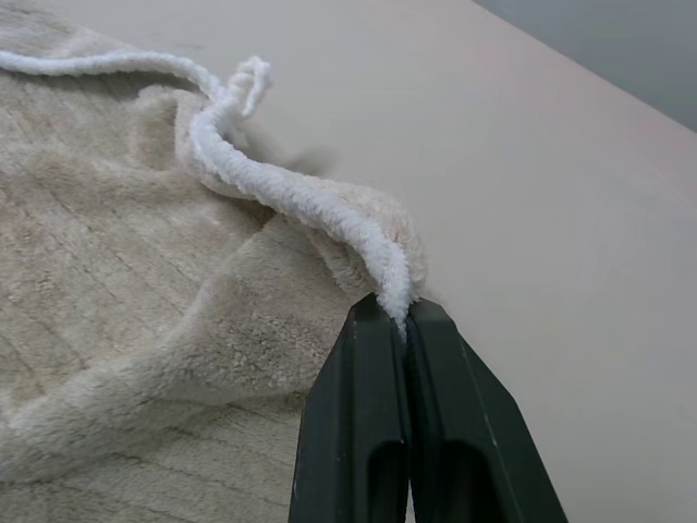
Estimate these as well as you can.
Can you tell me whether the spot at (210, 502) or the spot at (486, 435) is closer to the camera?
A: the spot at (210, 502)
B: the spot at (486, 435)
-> B
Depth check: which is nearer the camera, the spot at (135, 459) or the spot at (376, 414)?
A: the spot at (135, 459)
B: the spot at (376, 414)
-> B
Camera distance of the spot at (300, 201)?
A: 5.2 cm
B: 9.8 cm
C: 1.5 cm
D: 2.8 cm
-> B
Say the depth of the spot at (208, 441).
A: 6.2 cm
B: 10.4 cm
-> B
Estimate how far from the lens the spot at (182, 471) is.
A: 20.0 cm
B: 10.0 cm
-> B
